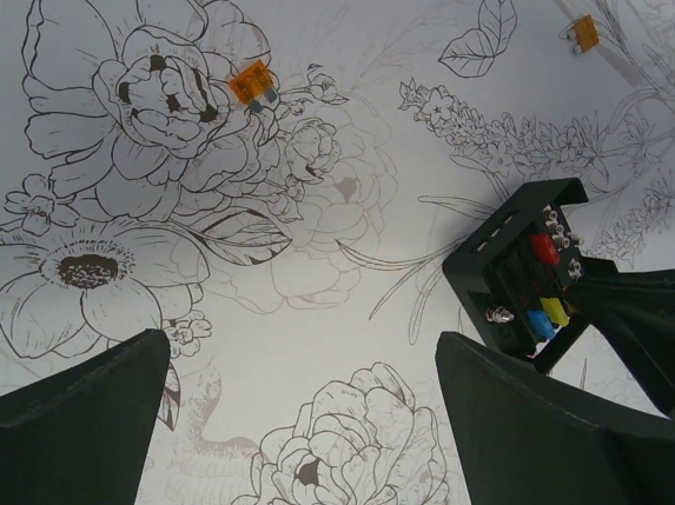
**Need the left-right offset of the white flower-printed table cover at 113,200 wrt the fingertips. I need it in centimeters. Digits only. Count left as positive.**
7.6

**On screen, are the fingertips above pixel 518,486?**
yes

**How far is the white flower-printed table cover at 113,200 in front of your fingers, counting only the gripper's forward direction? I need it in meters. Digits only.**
0.071

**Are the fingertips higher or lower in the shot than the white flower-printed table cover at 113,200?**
lower

